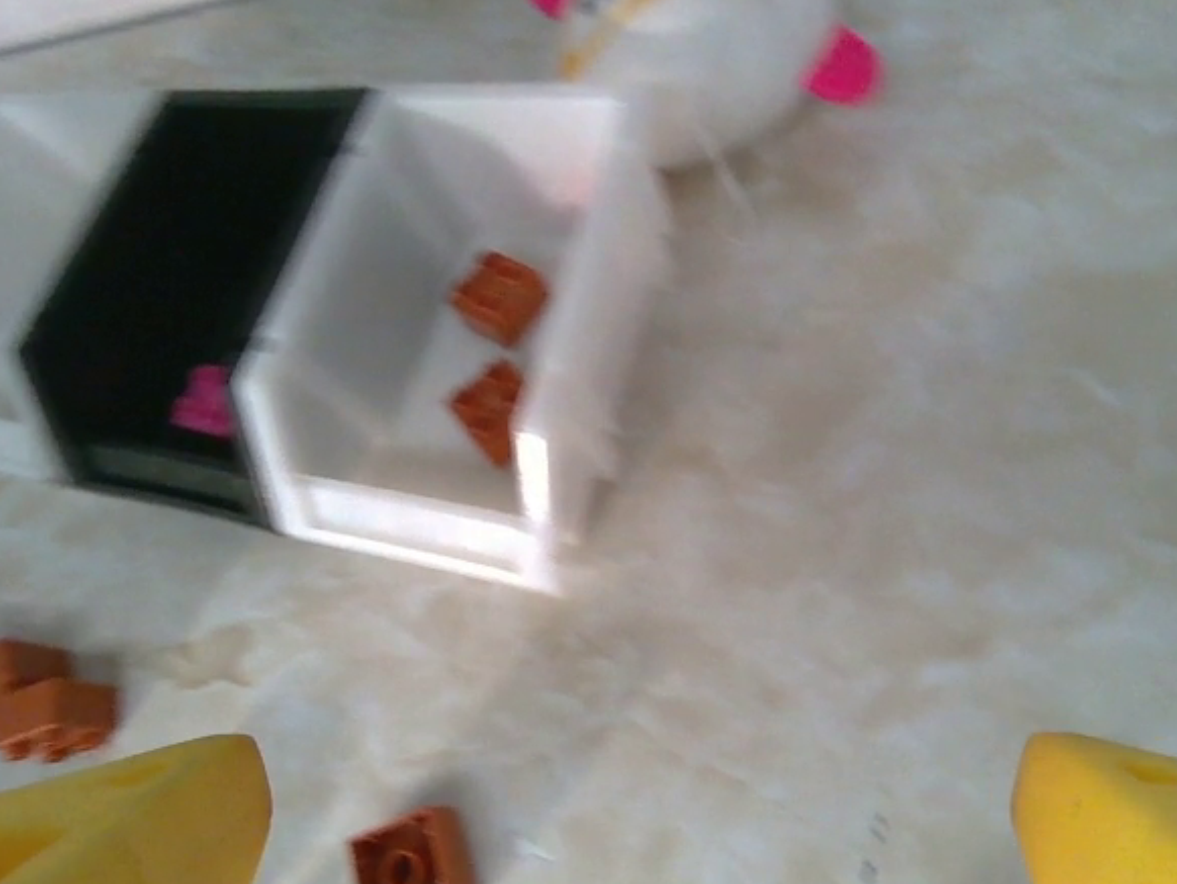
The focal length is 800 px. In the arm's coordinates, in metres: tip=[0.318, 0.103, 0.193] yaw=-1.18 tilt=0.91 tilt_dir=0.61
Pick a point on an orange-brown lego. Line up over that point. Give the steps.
Orange-brown lego: pixel (415, 870)
Spot straight below the gripper: (793, 809)
Gap right in the picture ≈ -0.121 m
Gap up in the picture ≈ -0.017 m
Picture right, in the arm's axes = (cos(yaw), sin(yaw)) = (cos(-1.18), sin(-1.18)) = (0.381, -0.925)
Picture up, in the arm's axes = (-sin(yaw), cos(yaw)) = (0.925, 0.381)
Move = gap right · picture right + gap up · picture up = -0.121 · (0.381, -0.925) + (-0.017) · (0.925, 0.381) = (-0.062, 0.105) m
Target = tip + move = (0.318, 0.103) + (-0.062, 0.105) = (0.256, 0.208) m
Length of the move = √((-0.062)² + 0.105²) = 0.122 m
Lined up to begin with (within 0.02 m)? 0.122 ≥ 0.02, so no
